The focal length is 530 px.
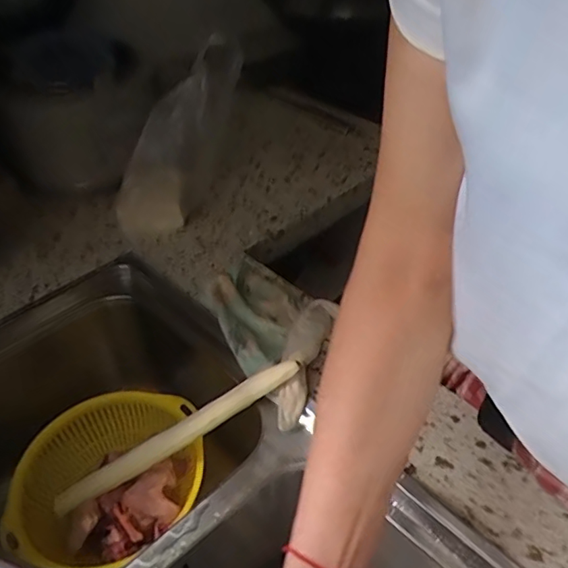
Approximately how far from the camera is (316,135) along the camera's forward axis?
3.175 feet

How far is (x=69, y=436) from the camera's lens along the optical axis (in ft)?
2.167

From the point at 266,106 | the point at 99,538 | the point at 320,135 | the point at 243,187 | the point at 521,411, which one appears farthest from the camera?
the point at 266,106

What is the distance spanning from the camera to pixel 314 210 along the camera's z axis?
31.20 inches

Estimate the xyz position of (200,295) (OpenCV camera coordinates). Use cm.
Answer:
(-10.3, 1.4, 65.4)

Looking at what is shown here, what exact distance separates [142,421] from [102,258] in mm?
222

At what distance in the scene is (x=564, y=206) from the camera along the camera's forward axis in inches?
8.78

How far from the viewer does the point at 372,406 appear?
340 mm

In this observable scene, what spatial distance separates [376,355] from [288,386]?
0.649 feet

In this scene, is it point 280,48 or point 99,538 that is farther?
point 280,48

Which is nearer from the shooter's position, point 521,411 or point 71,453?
point 521,411

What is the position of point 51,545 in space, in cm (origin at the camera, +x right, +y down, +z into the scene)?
(-27.3, 30.7, 62.6)

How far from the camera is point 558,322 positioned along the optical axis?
0.813 ft

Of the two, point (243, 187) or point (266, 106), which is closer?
point (243, 187)

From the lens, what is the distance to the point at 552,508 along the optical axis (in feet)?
1.473

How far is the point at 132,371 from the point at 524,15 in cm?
63.6

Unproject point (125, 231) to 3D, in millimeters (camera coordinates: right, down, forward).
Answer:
(-213, -71, 716)

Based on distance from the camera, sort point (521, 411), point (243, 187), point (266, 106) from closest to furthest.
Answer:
point (521, 411) < point (243, 187) < point (266, 106)

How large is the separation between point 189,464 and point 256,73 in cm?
81.3

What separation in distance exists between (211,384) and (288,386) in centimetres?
29.5

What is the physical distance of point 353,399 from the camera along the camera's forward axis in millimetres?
340

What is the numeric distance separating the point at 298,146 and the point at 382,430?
684mm

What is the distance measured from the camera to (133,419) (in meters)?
0.691
